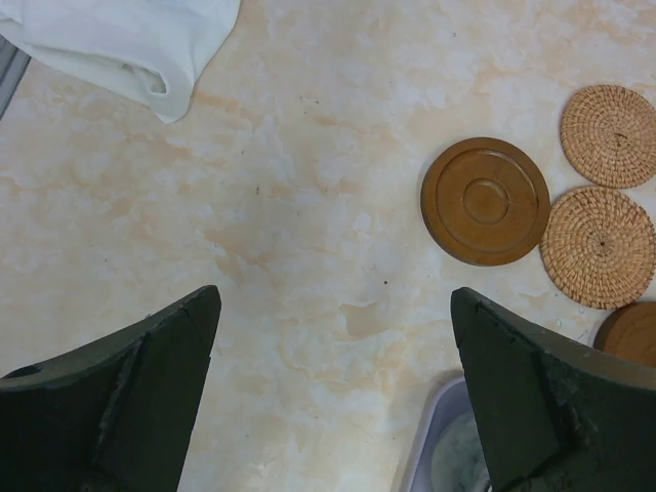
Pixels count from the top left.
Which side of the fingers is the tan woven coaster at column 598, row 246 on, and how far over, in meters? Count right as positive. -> 0.226
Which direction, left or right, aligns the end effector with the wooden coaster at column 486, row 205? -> right
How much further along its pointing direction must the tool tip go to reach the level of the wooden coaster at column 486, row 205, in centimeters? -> 16.3
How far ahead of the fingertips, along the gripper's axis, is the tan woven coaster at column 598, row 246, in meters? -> 0.141
